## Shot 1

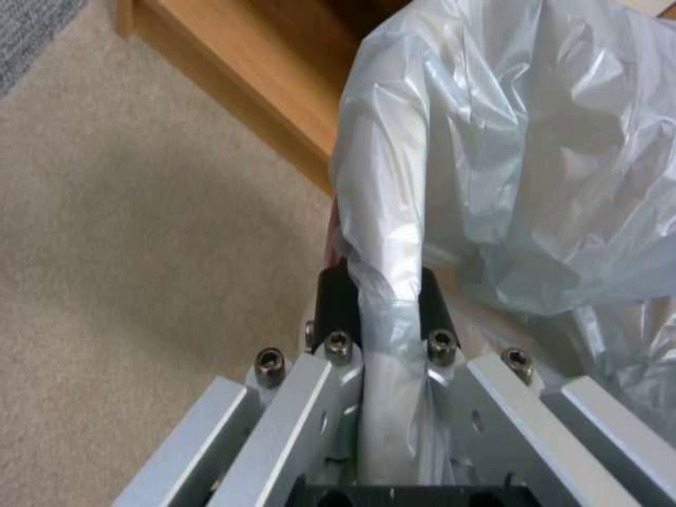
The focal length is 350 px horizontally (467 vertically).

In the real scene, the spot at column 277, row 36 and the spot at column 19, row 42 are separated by 10.3in, point to point.
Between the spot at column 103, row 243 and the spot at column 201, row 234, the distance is 3.7in.
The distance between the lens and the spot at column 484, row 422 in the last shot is 3.2in.
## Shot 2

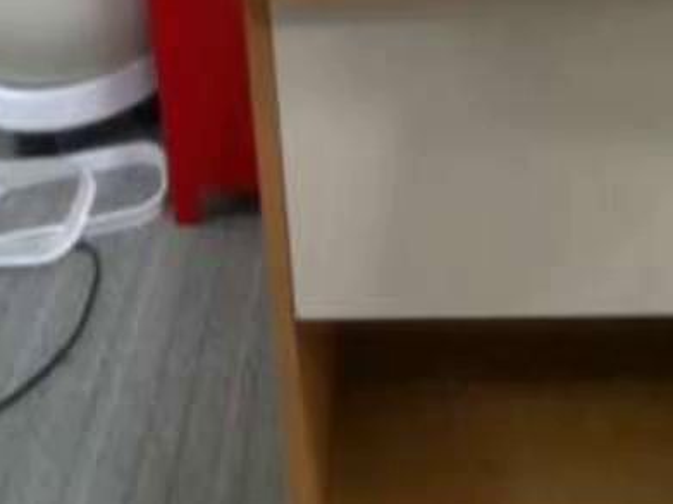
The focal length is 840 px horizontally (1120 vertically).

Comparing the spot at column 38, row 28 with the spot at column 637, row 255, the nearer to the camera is the spot at column 637, row 255.
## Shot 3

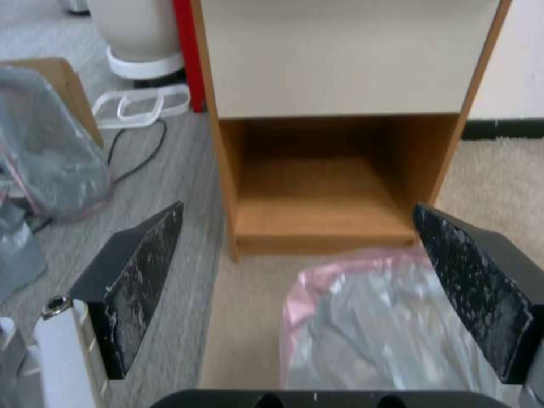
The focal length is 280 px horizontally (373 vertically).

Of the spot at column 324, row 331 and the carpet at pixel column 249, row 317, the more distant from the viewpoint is the carpet at pixel column 249, row 317.
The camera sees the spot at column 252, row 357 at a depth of 19.7in.
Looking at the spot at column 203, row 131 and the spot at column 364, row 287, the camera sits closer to the spot at column 364, row 287.
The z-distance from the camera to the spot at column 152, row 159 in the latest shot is 32.4in.
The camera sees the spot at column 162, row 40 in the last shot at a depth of 37.4in.
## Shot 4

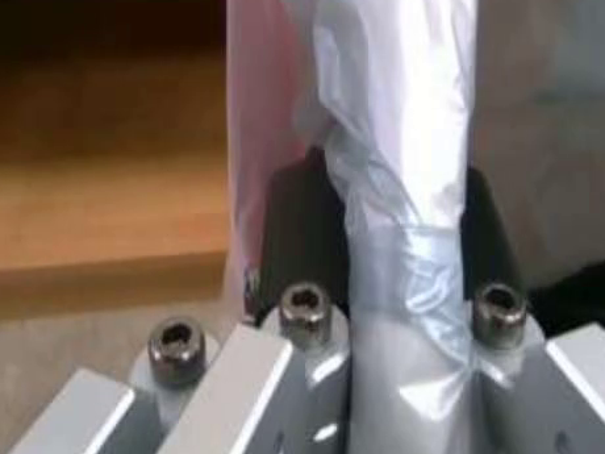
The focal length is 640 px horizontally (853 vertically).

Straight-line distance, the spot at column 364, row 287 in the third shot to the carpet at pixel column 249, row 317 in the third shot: 13.6in.
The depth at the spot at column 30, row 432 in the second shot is 32.0in.
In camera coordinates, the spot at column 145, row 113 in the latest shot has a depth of 23.1in.
